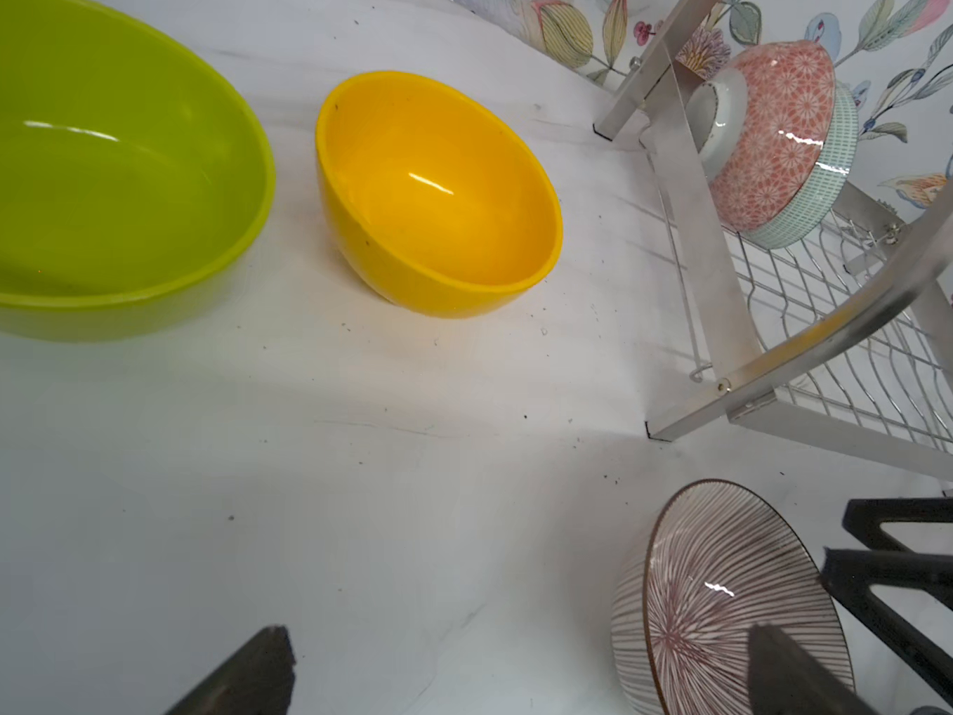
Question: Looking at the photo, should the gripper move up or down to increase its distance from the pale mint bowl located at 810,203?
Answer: Down

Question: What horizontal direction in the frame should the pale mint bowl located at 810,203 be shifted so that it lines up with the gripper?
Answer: Left

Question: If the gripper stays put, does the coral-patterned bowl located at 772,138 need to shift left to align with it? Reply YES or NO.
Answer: YES

